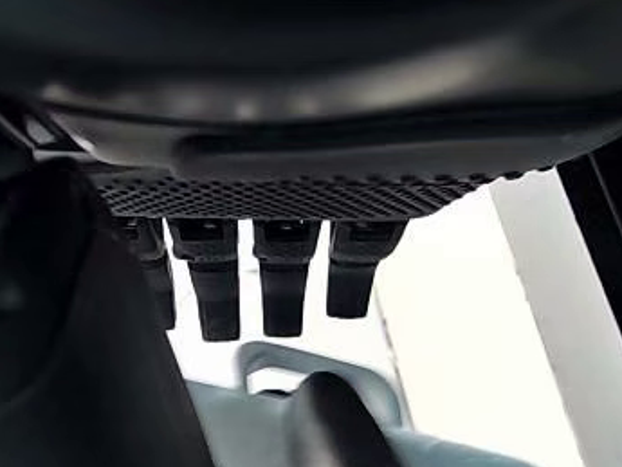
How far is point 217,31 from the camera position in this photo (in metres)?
0.05

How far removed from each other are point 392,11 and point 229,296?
4.48 inches

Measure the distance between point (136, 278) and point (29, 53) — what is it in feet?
0.09

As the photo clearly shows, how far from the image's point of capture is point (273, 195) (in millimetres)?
92

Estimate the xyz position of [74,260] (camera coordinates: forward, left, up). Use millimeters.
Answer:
(54, 24, -3)

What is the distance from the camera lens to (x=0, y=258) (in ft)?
0.16

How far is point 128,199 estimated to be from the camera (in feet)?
0.28

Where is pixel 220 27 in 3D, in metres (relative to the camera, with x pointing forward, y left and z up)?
(0.048, 0.008, 0.018)

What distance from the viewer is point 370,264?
0.16 meters

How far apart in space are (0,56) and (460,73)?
4.2cm

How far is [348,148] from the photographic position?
0.206 feet

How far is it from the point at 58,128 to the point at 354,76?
3.0 centimetres

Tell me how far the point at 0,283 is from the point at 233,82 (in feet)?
0.09

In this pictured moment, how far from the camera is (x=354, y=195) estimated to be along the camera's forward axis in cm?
9.4

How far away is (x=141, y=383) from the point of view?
5.9 centimetres

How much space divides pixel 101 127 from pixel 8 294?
0.02 meters

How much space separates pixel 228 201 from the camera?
94mm

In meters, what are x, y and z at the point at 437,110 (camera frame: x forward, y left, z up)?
(0.059, -0.013, 0.012)
